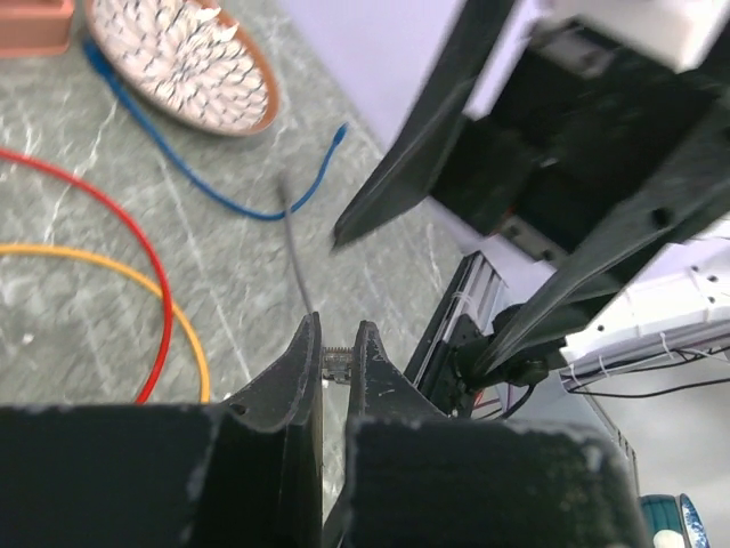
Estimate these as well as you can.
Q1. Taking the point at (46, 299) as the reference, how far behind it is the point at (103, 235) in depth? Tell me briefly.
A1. With the point at (46, 299) set to zero depth, the point at (103, 235) sits at 4.7 cm.

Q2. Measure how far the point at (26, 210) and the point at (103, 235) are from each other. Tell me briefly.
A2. The distance of the point at (26, 210) from the point at (103, 235) is about 5.0 cm.

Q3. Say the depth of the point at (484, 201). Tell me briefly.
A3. The point at (484, 201) lies at roughly 21.8 cm from the camera.

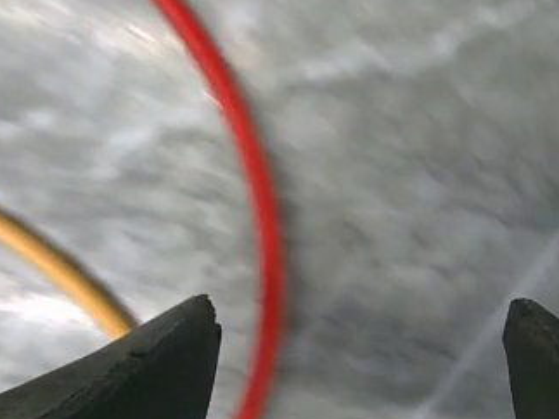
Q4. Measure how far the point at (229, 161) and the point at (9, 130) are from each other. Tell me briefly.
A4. The distance of the point at (229, 161) from the point at (9, 130) is about 5.8 cm.

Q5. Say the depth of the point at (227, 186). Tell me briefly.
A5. The point at (227, 186) lies at roughly 18.8 cm from the camera.

